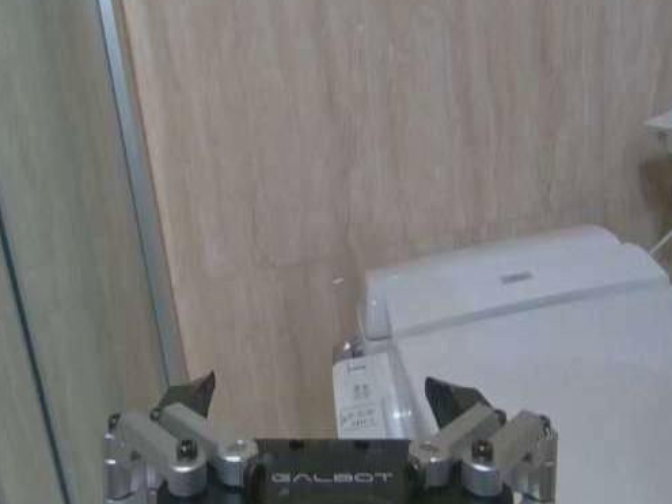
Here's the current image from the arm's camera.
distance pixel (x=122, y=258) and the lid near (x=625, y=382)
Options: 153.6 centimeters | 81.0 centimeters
81.0 centimeters

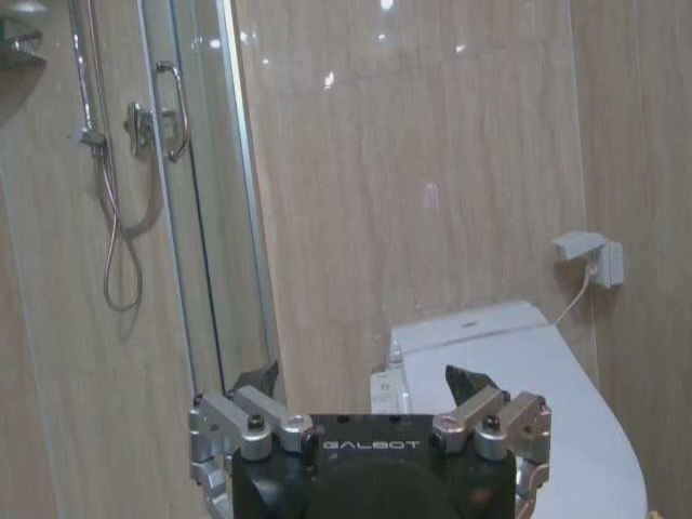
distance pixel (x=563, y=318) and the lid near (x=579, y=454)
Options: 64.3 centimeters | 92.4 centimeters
64.3 centimeters

